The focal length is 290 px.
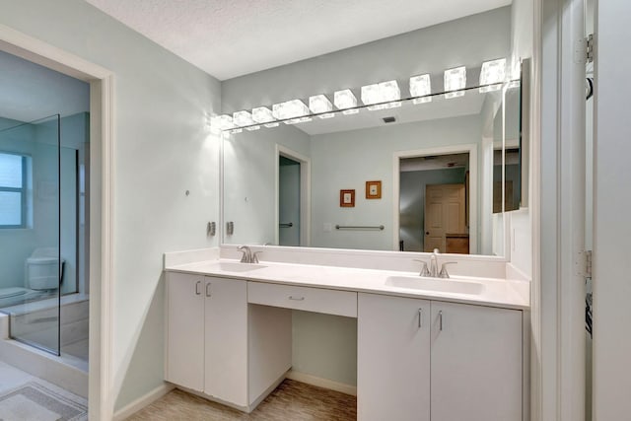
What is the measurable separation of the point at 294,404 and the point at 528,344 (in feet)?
4.81

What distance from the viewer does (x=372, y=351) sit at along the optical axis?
1482mm

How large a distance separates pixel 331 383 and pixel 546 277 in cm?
163

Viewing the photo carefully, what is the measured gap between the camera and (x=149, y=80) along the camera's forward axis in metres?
2.01

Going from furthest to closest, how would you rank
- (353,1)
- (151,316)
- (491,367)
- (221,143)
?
(221,143), (151,316), (353,1), (491,367)

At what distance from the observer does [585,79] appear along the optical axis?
1.02m

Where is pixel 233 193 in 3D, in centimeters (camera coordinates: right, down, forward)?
(-74, -15, 260)

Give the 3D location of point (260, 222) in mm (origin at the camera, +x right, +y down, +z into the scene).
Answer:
(-471, 102, 2479)

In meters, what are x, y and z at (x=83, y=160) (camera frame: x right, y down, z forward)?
(-2.20, -0.48, 2.73)

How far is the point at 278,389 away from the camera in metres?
2.09

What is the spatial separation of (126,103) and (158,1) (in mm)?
632

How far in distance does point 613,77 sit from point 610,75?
0.4 inches

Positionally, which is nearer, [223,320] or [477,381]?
[477,381]

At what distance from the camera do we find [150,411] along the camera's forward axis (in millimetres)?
1881

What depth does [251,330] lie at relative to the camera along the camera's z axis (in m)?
1.84

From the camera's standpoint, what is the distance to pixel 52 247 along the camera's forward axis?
2877 millimetres

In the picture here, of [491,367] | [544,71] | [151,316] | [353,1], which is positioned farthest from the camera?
[151,316]

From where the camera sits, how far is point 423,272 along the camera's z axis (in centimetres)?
177

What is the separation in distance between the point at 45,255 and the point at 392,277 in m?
3.41

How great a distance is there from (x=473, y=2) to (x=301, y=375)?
8.91 ft

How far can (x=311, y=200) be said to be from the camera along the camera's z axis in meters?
2.30

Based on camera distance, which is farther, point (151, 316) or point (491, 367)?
point (151, 316)
